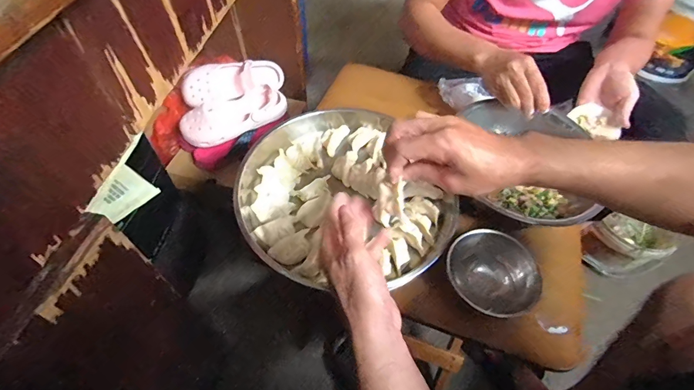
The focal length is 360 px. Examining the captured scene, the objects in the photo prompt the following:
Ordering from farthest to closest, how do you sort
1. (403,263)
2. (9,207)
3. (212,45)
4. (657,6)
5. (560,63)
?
(212,45) > (560,63) > (657,6) > (403,263) > (9,207)

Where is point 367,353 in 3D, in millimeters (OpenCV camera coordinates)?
(17, 131, 302)

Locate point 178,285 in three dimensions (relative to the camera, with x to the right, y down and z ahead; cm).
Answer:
(-37.5, 20.0, 81.0)

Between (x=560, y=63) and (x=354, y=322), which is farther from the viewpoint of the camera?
(x=560, y=63)

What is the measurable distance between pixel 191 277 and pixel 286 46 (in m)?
0.653

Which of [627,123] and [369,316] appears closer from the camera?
[369,316]

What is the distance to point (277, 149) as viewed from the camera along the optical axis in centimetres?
60.9

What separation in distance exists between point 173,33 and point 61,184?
23.2 cm

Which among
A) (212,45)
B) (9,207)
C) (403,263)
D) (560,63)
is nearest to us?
(9,207)

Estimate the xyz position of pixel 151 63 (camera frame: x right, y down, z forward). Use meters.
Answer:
(-0.228, -0.153, 0.426)

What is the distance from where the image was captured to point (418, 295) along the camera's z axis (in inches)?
19.13

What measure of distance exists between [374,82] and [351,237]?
18.85 inches

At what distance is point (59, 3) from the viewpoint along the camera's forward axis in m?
0.269

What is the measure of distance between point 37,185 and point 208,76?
69.7cm

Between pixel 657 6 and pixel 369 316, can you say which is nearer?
pixel 369 316

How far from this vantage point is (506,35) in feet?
2.706

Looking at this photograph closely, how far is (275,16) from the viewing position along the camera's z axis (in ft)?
3.115

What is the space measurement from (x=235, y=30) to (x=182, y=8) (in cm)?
54.7

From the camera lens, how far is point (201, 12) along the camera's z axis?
0.507 meters

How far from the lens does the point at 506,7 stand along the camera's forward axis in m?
0.763

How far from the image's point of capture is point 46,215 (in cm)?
32.3

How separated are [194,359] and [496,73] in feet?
2.052

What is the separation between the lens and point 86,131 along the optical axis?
0.353 meters
